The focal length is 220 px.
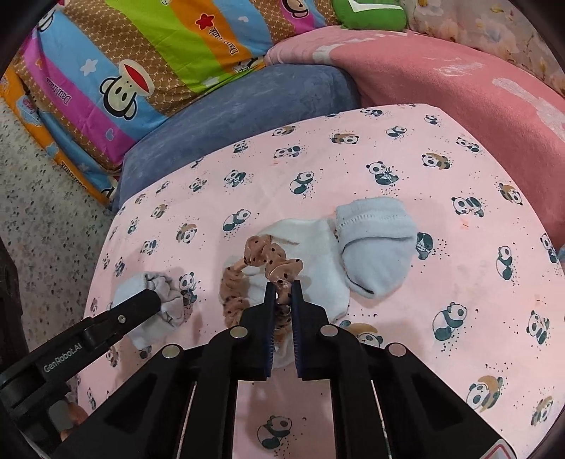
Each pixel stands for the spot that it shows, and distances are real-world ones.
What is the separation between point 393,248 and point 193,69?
0.825 meters

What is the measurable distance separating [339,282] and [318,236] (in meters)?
0.040

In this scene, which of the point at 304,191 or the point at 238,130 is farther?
the point at 238,130

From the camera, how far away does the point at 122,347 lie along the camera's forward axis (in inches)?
7.31

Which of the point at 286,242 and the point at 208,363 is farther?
the point at 286,242

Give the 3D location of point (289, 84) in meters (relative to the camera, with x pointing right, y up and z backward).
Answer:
(0.014, 0.402, -0.472)

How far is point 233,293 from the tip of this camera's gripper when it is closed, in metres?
0.040

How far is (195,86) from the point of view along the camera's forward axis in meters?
0.603

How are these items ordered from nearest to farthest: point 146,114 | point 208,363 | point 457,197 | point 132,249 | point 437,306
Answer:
point 208,363 < point 437,306 < point 457,197 < point 132,249 < point 146,114

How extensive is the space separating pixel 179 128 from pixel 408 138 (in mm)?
572

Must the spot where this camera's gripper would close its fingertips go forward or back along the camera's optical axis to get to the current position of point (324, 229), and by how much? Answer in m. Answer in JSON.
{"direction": "forward", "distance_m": 0.038}

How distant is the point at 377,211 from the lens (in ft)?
0.408

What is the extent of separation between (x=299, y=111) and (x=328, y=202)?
1.332 feet

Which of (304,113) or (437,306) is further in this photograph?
(304,113)

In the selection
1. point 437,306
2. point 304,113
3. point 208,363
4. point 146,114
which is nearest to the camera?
point 208,363

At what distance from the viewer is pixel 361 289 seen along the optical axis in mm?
124

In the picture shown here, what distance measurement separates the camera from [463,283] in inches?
4.79

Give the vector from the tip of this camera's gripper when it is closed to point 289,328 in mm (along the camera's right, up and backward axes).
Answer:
(2, -22, -2)

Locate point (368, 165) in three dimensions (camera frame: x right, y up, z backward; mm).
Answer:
(89, 76, -211)

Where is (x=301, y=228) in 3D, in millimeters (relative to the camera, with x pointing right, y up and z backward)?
(15, 8, -180)

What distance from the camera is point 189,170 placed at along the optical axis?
333 millimetres

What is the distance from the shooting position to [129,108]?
19.78 inches

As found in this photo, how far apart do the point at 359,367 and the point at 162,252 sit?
0.257 meters

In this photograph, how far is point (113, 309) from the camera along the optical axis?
0.100 metres

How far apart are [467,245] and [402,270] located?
0.275 feet

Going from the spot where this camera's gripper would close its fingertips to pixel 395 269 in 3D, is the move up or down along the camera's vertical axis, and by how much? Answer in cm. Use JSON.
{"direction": "up", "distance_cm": 1.8}

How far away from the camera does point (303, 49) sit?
0.522 metres
